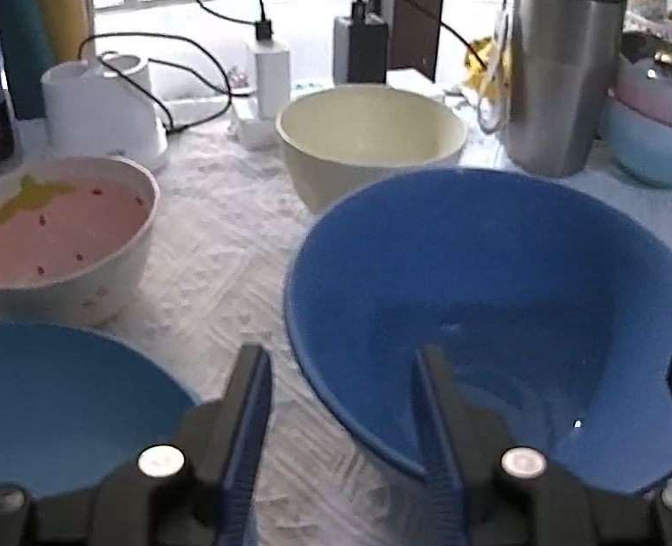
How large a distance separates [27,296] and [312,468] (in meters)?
0.147

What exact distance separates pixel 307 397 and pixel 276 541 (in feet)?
0.240

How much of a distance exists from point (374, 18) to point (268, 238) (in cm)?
22.0

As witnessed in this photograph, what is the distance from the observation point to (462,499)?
2.99 inches

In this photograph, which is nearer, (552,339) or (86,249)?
(552,339)

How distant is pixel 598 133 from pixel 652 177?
0.060m

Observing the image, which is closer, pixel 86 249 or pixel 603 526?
pixel 603 526

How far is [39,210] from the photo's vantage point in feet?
0.960

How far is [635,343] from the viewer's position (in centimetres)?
20.6

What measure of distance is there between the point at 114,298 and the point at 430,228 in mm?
157

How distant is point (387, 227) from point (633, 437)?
5.29 inches

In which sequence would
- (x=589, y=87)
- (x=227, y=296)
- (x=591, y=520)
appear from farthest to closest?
(x=589, y=87) → (x=227, y=296) → (x=591, y=520)

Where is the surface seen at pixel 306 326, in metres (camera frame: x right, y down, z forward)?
(-0.010, 0.018, 0.177)

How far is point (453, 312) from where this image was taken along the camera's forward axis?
0.252 m

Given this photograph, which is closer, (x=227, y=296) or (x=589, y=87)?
(x=227, y=296)

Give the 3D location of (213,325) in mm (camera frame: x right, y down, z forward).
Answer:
(-64, 28, 278)

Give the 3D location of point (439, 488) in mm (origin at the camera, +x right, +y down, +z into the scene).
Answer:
(18, 38, 88)

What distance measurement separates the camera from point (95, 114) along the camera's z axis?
377mm

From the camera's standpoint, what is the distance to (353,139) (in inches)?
14.62

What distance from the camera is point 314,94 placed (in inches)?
13.84

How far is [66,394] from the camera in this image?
0.698 ft

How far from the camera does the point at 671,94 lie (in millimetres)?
320

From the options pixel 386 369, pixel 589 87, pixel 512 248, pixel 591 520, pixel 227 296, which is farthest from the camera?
pixel 589 87
